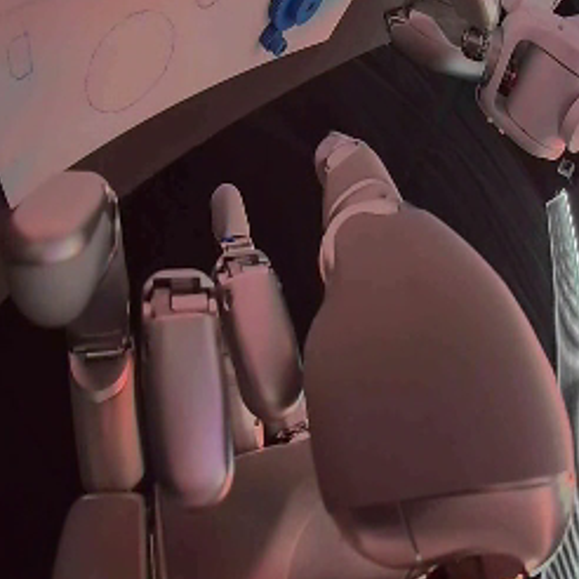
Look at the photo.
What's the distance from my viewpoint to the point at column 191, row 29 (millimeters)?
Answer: 175
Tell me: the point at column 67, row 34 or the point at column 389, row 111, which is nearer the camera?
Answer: point at column 67, row 34
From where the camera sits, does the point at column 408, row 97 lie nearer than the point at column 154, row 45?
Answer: no
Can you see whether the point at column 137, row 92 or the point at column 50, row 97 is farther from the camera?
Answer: point at column 137, row 92
